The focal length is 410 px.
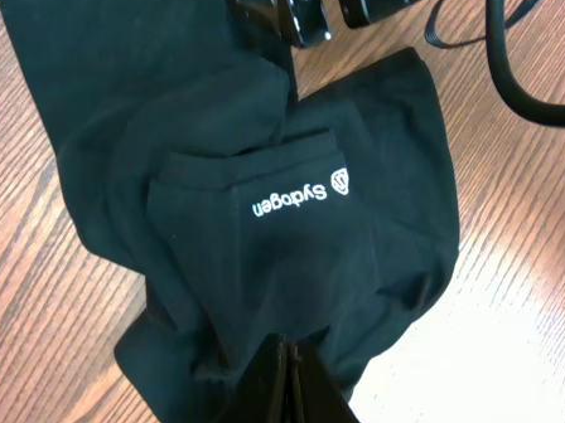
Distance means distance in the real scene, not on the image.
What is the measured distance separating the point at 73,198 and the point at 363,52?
9.70 inches

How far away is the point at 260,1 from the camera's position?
0.229 m

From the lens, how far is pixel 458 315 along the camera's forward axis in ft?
1.101

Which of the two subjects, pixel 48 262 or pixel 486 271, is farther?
pixel 486 271

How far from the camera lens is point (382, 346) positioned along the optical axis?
321mm

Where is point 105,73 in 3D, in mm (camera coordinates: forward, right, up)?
(303, -131, 102)

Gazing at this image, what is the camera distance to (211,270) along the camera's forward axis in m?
0.281

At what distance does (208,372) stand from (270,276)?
83 millimetres

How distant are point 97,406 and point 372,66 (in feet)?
1.096

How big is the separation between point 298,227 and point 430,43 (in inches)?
7.52

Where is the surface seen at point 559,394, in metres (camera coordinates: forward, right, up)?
(0.346, 0.239, -0.159)

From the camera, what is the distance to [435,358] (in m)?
0.333

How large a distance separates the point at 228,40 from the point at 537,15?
26.6 cm

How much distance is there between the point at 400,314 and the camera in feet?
1.046

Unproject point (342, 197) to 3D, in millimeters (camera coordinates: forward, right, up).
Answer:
(301, 44, 11)

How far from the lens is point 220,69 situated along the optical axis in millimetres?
312

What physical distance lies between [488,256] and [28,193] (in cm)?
36.2

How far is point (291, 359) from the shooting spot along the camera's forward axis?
3.26 inches

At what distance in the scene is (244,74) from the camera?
30.2 cm

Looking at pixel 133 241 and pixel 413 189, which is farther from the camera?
pixel 413 189
